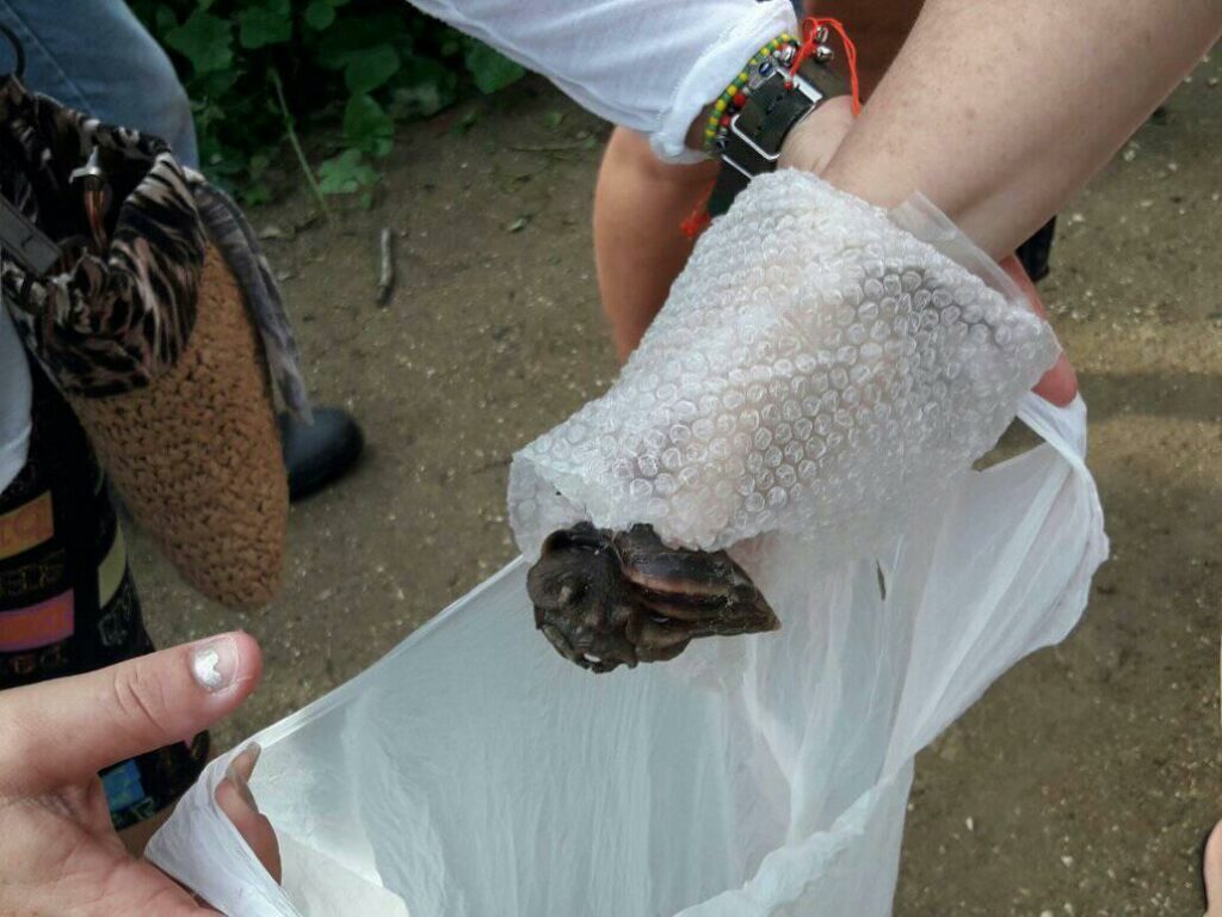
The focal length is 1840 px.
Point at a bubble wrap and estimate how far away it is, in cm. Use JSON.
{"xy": [792, 386], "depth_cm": 60.1}
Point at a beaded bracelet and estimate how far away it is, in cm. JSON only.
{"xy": [744, 87], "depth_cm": 72.3}
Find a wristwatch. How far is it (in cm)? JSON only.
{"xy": [770, 121], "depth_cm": 72.5}
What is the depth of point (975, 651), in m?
0.717
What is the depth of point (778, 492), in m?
0.611
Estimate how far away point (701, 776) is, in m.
0.809
